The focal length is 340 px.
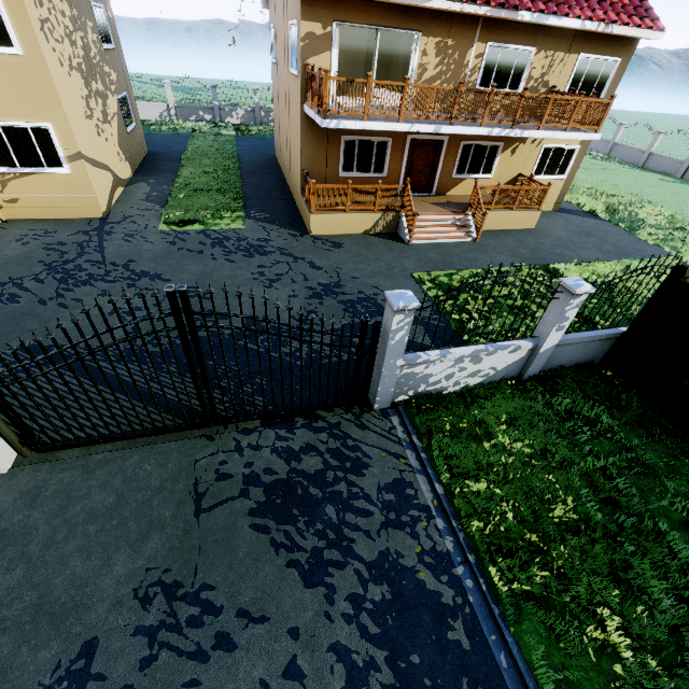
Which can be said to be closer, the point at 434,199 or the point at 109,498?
the point at 109,498

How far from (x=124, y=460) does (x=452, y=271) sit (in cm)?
1028

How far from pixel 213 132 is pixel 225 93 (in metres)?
23.0

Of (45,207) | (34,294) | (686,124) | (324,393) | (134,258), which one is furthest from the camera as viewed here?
(686,124)

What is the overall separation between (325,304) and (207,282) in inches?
136

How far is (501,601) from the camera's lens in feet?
15.0

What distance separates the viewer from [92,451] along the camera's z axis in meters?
5.69

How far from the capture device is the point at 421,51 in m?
11.6

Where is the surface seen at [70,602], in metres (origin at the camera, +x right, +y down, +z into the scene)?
(-3.31, 3.12, 4.17)

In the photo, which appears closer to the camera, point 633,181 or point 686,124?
point 633,181

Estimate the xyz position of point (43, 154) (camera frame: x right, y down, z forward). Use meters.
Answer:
(-9.56, -6.04, 10.95)

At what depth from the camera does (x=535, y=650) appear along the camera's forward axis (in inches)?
166

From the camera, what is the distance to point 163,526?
4.88 meters

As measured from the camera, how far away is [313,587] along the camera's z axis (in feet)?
14.7

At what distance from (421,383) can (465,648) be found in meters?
3.96

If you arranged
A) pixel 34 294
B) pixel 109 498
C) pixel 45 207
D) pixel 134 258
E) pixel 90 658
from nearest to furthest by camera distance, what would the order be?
pixel 90 658 < pixel 109 498 < pixel 34 294 < pixel 134 258 < pixel 45 207

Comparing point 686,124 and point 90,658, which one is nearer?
point 90,658

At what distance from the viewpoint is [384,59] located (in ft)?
59.9

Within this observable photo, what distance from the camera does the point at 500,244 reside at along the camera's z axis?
13.5 metres

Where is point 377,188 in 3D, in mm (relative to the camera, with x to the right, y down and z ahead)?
(1182, -5602, 12406)

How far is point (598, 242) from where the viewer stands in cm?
1452

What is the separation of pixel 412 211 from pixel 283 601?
11709mm

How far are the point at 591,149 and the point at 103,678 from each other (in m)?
42.4
